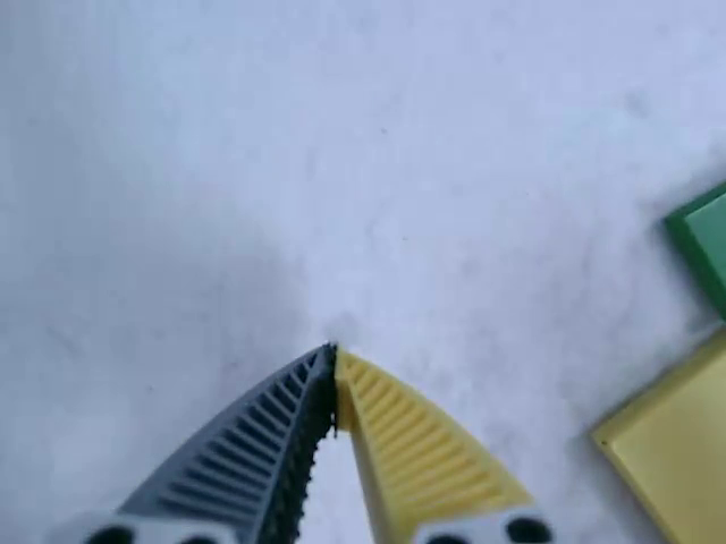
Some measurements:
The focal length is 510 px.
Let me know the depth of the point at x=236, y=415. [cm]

The camera is 9.9cm from the point at x=236, y=415.

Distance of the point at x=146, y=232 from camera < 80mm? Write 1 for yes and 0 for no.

0

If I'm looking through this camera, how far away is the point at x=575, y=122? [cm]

Estimated at 15.5cm.

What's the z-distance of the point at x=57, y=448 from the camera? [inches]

About 5.9in.

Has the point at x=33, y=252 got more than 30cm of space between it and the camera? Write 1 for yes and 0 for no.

0

